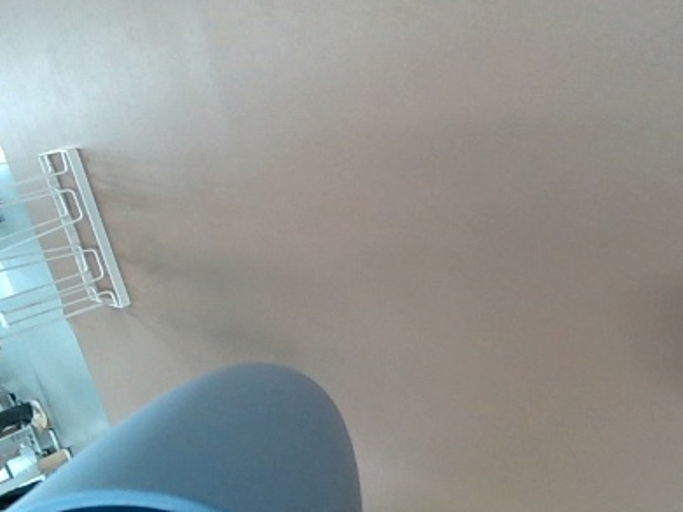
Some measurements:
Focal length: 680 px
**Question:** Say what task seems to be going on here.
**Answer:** Unclear; no object is being handled

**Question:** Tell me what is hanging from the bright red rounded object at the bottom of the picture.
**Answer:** The rounded object is grey-blue, not red, and nothing visibly hangs from it

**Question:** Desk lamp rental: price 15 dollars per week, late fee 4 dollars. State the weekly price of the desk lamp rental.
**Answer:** The desk lamp rental costs 15 dollars per week.

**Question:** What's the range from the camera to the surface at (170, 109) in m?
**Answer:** 0.70 m

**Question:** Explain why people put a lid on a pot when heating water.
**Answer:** A lid traps heat and steam, so the water boils faster and uses less energy.

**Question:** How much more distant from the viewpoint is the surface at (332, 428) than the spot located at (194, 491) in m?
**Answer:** 0.06 m

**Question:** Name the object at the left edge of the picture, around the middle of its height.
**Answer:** A white wire rack

